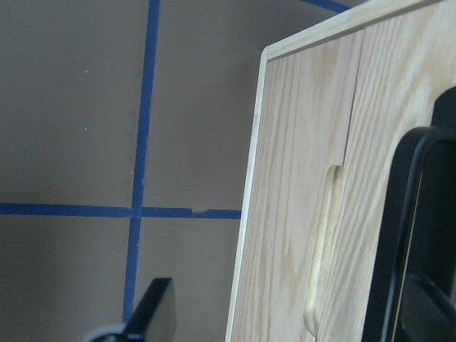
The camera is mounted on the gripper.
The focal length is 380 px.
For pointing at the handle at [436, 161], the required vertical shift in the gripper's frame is up.
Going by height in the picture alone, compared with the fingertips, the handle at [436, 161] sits higher.
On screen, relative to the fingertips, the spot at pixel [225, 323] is lower.
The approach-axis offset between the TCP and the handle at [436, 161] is 1.2 in.
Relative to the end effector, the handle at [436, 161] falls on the right.
